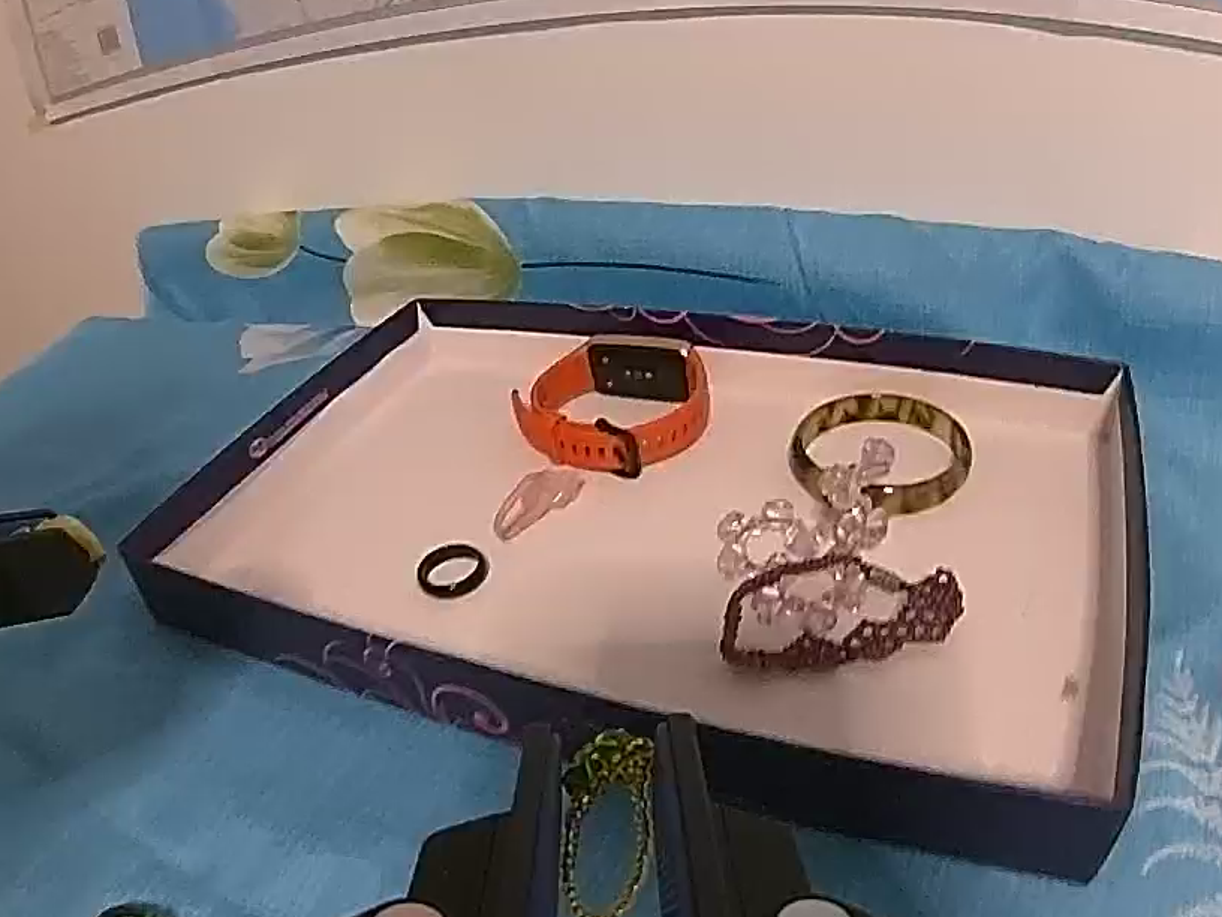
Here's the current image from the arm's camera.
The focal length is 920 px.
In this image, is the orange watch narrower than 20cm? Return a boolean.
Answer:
true
